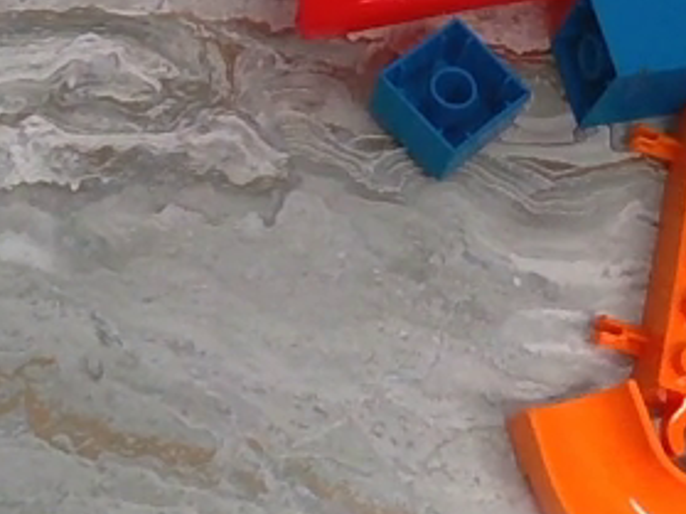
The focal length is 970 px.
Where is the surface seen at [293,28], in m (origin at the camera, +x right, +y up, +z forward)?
(-0.015, 0.071, 0.299)

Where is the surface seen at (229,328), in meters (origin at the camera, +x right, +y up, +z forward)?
(-0.031, -0.019, 0.263)

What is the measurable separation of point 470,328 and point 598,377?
0.039 metres

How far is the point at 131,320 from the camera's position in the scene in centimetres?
26.0

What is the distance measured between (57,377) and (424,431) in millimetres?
99

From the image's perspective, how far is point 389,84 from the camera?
270mm

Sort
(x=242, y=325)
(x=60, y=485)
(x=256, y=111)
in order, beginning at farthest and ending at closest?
1. (x=256, y=111)
2. (x=242, y=325)
3. (x=60, y=485)

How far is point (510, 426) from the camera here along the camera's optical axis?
259 millimetres

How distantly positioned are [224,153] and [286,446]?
3.41 inches

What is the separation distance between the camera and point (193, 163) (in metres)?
0.279

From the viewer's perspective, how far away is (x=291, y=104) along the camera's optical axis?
0.290 meters

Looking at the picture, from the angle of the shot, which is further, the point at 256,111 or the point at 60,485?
the point at 256,111

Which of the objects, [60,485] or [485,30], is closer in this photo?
[60,485]

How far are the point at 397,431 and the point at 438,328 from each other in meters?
0.032

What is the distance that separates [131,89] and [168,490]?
117mm

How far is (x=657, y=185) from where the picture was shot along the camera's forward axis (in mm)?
297

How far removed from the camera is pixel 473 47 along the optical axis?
27.9cm

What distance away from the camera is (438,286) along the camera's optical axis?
0.905ft

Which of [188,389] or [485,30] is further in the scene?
[485,30]

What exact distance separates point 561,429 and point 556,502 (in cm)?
1.9

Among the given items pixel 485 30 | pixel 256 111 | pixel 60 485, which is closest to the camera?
pixel 60 485

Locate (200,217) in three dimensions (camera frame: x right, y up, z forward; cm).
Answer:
(-4.1, 1.1, 27.3)

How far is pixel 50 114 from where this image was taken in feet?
0.911
